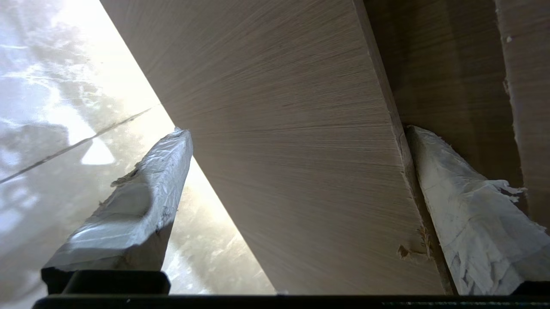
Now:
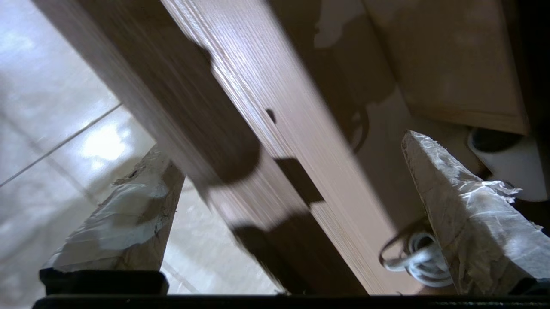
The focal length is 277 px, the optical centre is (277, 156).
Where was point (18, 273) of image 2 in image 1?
out of view
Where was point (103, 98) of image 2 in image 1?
out of view
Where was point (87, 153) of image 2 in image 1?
out of view
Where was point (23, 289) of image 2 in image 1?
out of view
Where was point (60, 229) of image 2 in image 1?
out of view
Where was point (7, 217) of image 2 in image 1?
out of view
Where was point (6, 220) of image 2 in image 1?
out of view
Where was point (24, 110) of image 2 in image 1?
out of view
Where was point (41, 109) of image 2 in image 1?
out of view
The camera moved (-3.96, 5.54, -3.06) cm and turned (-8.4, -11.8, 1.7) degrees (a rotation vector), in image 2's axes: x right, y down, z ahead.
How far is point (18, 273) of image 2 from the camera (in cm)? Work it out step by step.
Same point in image 1: out of view, so can't triangulate
Depth: about 45.5 cm
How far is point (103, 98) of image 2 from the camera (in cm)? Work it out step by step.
Same point in image 1: out of view, so can't triangulate
Depth: about 44.1 cm
